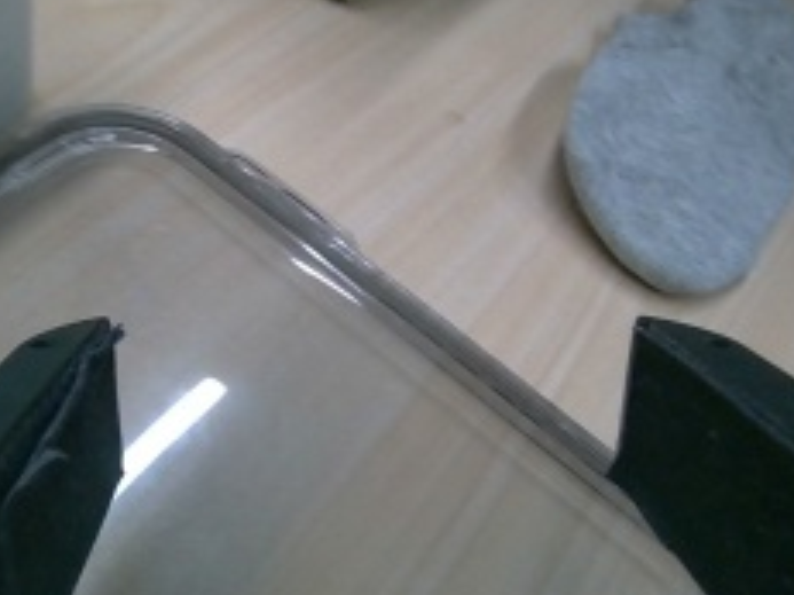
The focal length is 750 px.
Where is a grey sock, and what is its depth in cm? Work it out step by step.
Location: (702, 122)
Edge pixels: (588, 65), (793, 186)
Apparent span = √((793 − 588)² + (186 − 65)²) = 238 px
Real span ≈ 7.6 cm
Depth = focal length × real span / apparent span = 750 × 7.6 / 238 = 23.9 cm
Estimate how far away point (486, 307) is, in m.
0.19
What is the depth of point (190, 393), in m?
0.16
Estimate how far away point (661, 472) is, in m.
0.09
